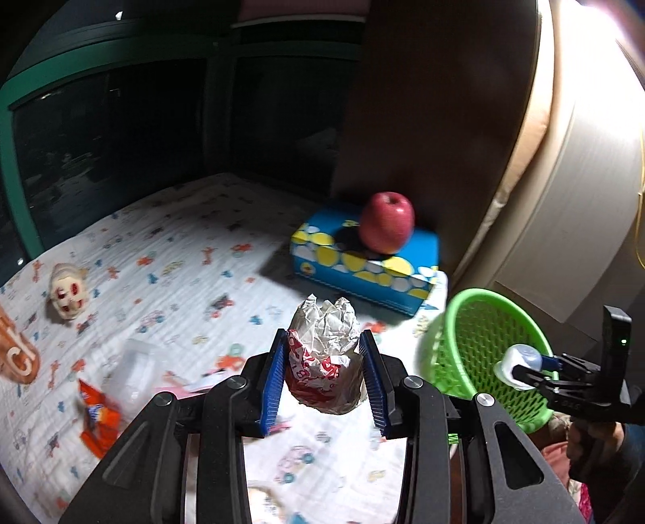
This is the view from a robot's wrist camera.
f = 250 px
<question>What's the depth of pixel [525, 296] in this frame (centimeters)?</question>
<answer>59.9 centimeters</answer>
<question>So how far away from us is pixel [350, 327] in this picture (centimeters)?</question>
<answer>12.1 centimeters</answer>
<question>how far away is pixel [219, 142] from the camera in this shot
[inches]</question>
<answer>26.2 inches</answer>
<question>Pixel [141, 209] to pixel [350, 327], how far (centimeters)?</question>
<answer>63.4 centimeters</answer>
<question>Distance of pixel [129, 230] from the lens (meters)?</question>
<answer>0.450 meters</answer>
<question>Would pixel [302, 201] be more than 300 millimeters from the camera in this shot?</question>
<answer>yes</answer>
